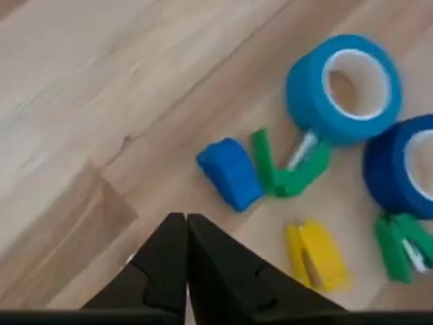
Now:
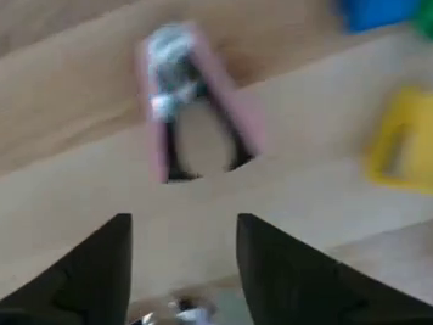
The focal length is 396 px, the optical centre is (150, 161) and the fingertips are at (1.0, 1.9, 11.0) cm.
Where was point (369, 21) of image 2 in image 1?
[244, 203]
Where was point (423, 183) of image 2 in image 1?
[336, 278]
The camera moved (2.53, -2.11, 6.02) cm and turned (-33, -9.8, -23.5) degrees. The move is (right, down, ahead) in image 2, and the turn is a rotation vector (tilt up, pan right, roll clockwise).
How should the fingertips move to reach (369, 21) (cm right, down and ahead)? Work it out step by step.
In image 1: (244, 203)
Lens distortion: small, but there's too little parallax to triangulate reliably
Depth ≈ 12.5 cm
Right of the camera = (x - centre x) * depth / focal length = (369 - 150) * 12.5 / 396 = 6.9 cm
Down from the camera = (y - centre y) * depth / focal length = (21 - 161) * 12.5 / 396 = -4.4 cm
From the fingertips = (right, down, depth) - fingertips = (6.9, -4.4, 12.5) - (1.0, 1.9, 11.0) = (5.9, -6.3, 1.5) cm
Is that point where the fingertips would close? no
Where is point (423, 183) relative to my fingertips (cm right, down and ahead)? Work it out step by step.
In image 1: (336, 278)
Lens distortion: small
Corrected for the turn = (336, 278) rotated by (33, 9.8, 23.5) degrees = (393, 133)
Shift in y = 133 - 183 = -50 px
Pixels from centre = 133 - 161 = -28 px
Depth = (focal length * move down - pixels from centre * move ahead) / shift = (396 * (-2.11) - (-28) * 6.02) / (-50) = (-835.56 - (-168.56)) / (-50) = -667 / (-50) = 13.3 cm
Right of the camera = (x - centre x) * depth / focal length = (423 - 150) * 13.3 / 396 = 9.2 cm
Down from the camera = (y - centre y) * depth / focal length = (183 - 161) * 13.3 / 396 = 0.7 cm
From the fingertips = (right, down, depth) - fingertips = (9.2, 0.7, 13.3) - (1.0, 1.9, 11.0) = (8.2, -1.2, 2.3) cm
Is that point where the fingertips would close? no
